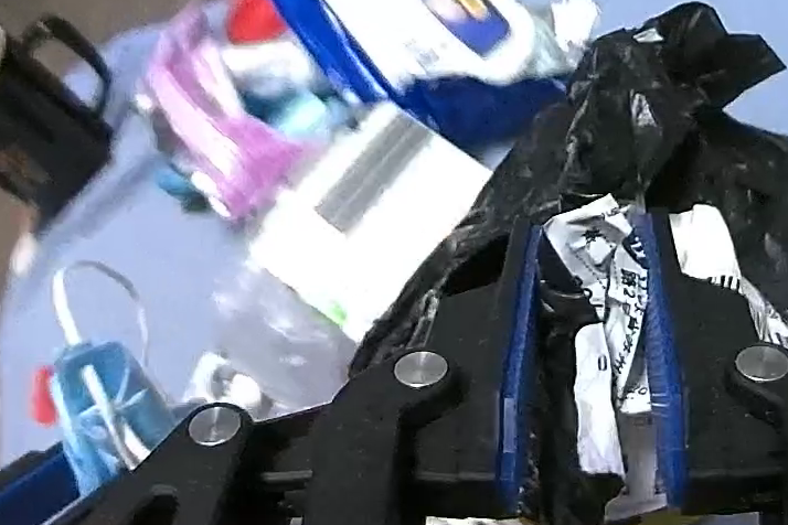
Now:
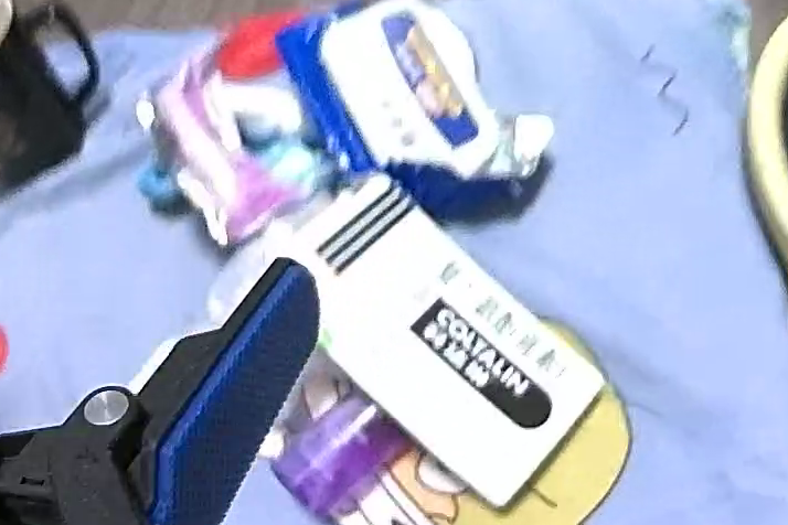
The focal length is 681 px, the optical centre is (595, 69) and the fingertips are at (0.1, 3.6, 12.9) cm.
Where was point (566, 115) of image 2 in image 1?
out of view
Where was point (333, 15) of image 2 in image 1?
out of view
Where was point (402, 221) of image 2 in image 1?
[415, 152]
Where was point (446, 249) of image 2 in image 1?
[479, 175]
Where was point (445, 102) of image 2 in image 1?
[465, 6]
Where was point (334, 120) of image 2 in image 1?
[339, 56]
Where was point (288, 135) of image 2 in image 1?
[301, 88]
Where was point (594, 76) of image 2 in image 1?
out of view
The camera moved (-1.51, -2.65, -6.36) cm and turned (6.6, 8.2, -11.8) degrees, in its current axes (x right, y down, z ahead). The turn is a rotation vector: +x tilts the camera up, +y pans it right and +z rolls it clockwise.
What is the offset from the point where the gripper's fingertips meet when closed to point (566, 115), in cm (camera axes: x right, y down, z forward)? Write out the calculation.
Same point in image 1: out of view, so can't triangulate
Depth by eye ≈ 36.5 cm
Right of the camera = (x - centre x) · depth / focal length = (566 - 595) · 36.5 / 681 = -1.6 cm
Down from the camera = (y - centre y) · depth / focal length = (115 - 69) · 36.5 / 681 = 2.5 cm
Offset = (right, down, depth) - fingertips = (-1.6, 2.5, 36.5) - (0.1, 3.6, 12.9) = (-1.7, -1.1, 23.6) cm
Is that point where the fingertips would close? no
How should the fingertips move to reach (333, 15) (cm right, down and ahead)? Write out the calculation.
Same point in image 1: out of view, so can't triangulate
Depth by eye ≈ 33.8 cm
Right of the camera ≈ -13.8 cm
Down from the camera ≈ -2.8 cm
Offset = (right, down, depth) - fingertips = (-13.8, -2.8, 33.8) - (0.1, 3.6, 12.9) = (-13.9, -6.4, 20.9) cm
Is that point where the fingertips would close? no
